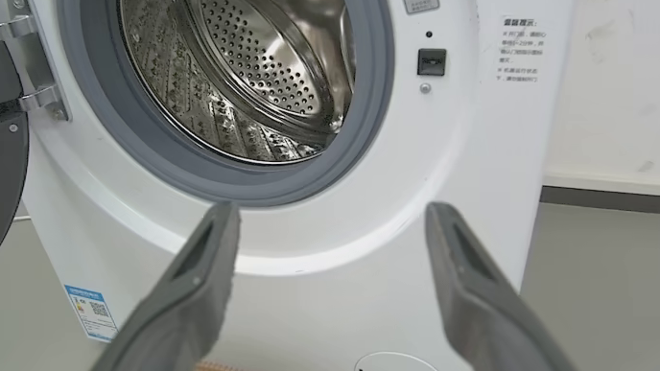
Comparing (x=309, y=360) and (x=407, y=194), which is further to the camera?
(x=309, y=360)

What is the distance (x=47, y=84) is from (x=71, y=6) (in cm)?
10.1

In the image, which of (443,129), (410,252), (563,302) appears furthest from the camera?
(563,302)

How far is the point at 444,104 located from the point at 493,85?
48mm

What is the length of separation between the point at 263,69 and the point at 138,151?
374 mm

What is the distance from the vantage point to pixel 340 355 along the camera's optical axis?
1.942 ft

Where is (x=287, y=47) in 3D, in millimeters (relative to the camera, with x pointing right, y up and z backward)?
(-76, 241, -826)

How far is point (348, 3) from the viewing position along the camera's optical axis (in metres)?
0.39

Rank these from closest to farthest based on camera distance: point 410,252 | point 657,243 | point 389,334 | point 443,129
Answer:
point 443,129, point 410,252, point 389,334, point 657,243

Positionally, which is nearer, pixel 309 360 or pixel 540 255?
pixel 309 360

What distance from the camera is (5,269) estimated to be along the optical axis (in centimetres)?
97.7

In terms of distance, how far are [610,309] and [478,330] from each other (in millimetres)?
851

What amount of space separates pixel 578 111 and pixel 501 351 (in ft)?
3.29

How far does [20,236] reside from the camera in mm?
1083

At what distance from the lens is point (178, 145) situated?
0.57 m

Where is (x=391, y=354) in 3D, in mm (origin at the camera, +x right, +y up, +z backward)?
(73, -202, -566)

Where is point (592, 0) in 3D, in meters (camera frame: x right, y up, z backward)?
(0.462, 0.327, -0.838)

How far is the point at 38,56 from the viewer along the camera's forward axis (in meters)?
0.50

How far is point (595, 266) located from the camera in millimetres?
882

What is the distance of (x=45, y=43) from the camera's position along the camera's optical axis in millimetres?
496

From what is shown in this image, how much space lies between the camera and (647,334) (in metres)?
0.74

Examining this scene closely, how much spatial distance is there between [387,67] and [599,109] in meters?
0.71

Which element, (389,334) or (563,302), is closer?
(389,334)
